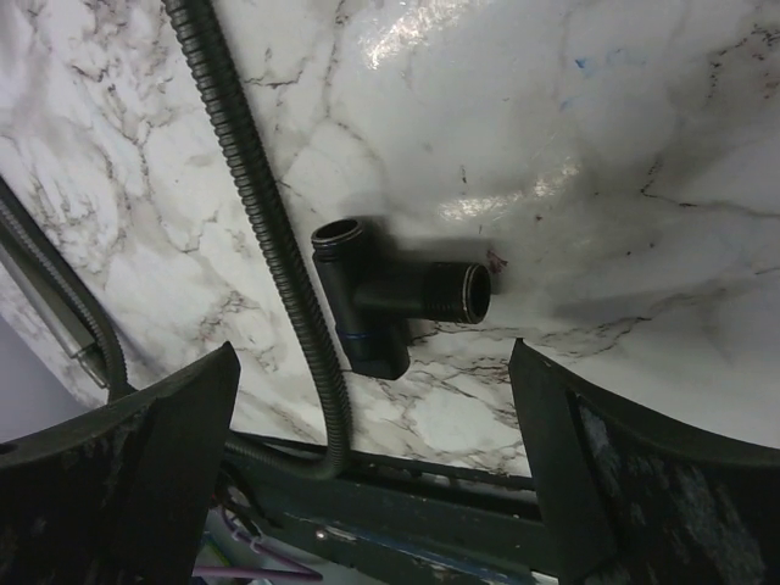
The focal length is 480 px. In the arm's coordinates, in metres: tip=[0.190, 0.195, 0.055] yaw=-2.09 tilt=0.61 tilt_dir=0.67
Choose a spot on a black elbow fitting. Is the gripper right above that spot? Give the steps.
Black elbow fitting: at (374, 291)
Going straight down, the gripper lands at: (412, 317)
Error right in the picture ≈ -0.015 m
Error up in the picture ≈ 0.005 m
Picture right, in the arm's axes = (cos(yaw), sin(yaw)) = (cos(-2.09), sin(-2.09)) = (-0.496, -0.868)
Picture up, in the arm's axes = (-sin(yaw), cos(yaw)) = (0.868, -0.496)
Move = error right × picture right + error up × picture up = -0.015 × (-0.496, -0.868) + 0.005 × (0.868, -0.496) = (0.012, 0.011) m
Goal = tip + move = (0.190, 0.195) + (0.012, 0.011) = (0.202, 0.206) m
Length of the move = √(0.012² + 0.011²) = 0.016 m
Lined up (within 0.02 m)? 0.016 < 0.02, so yes
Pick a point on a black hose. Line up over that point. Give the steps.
Black hose: at (212, 43)
Going straight down, the gripper lands at: (412, 317)
Error right in the picture ≈ -0.085 m
Error up in the picture ≈ 0.077 m
Picture right, in the arm's axes = (cos(yaw), sin(yaw)) = (cos(-2.09), sin(-2.09)) = (-0.496, -0.868)
Picture up, in the arm's axes = (-sin(yaw), cos(yaw)) = (0.868, -0.496)
Move = error right × picture right + error up × picture up = -0.085 × (-0.496, -0.868) + 0.077 × (0.868, -0.496) = (0.109, 0.036) m
Goal = tip + move = (0.190, 0.195) + (0.109, 0.036) = (0.299, 0.231) m
Length of the move = √(0.109² + 0.036²) = 0.115 m
Lined up already (within 0.02 m)? 0.115 ≥ 0.02, so no
